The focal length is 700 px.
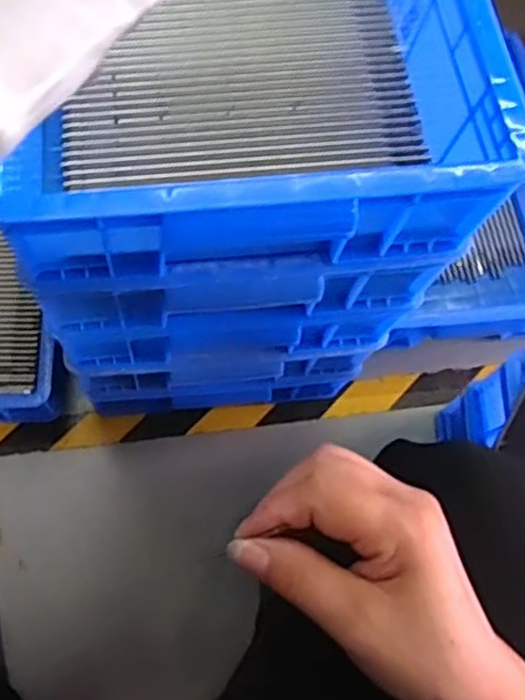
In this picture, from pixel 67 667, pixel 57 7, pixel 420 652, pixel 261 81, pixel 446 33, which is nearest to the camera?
pixel 57 7

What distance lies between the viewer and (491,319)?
836 millimetres

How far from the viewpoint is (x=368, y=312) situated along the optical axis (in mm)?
582

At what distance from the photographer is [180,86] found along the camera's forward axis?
19.12 inches

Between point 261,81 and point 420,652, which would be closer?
point 420,652

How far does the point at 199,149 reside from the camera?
0.472 m

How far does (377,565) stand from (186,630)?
1.690 feet

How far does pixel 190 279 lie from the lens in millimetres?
465

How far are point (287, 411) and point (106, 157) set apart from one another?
0.474m

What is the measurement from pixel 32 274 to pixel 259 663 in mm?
306

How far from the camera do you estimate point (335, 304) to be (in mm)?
565

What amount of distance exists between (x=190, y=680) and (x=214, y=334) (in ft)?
1.258

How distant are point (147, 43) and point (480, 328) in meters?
0.524

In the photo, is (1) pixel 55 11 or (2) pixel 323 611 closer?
(1) pixel 55 11

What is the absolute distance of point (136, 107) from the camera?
1.557ft

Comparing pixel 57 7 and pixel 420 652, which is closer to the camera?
pixel 57 7

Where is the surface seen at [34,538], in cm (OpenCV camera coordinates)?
(-25.7, 20.5, 78.5)

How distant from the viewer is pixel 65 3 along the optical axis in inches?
6.60

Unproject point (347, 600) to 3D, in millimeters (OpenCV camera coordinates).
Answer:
(33, 101, 318)

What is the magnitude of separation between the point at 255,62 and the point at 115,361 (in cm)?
29.4

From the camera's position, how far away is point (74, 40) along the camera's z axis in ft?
0.568

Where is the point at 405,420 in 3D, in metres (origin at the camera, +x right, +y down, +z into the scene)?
(0.159, 0.074, 0.861)

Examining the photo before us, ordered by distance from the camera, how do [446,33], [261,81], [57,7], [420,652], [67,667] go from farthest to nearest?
[67,667], [261,81], [446,33], [420,652], [57,7]
